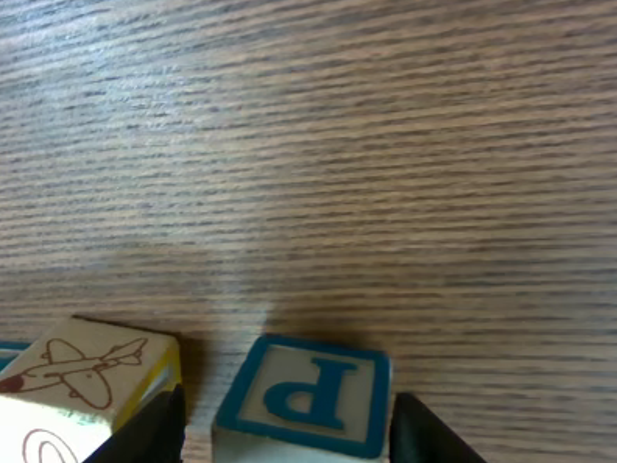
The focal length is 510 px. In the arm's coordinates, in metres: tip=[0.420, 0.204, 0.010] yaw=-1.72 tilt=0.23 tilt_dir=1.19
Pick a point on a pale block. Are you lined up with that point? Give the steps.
Pale block: at (95, 367)
Going straight down, the gripper lands at: (285, 416)
Gap right in the image ~ -0.043 m
Gap up in the image ~ 0.001 m
Image right, in the arm's axes = (cos(yaw), sin(yaw)) = (cos(-1.72), sin(-1.72)) = (-0.149, -0.989)
Image up, in the arm's axes = (-sin(yaw), cos(yaw)) = (0.989, -0.149)
Move = gap right * image right + gap up * image up = -0.043 * (-0.149, -0.989) + 0.001 * (0.989, -0.149) = (0.007, 0.042) m
Target = tip + move = (0.420, 0.204) + (0.007, 0.042) = (0.427, 0.246) m
Distance to move = sqrt(0.007**2 + 0.042**2) = 0.043 m
Lined up (within 0.02 m)? 0.043 >= 0.02, so no
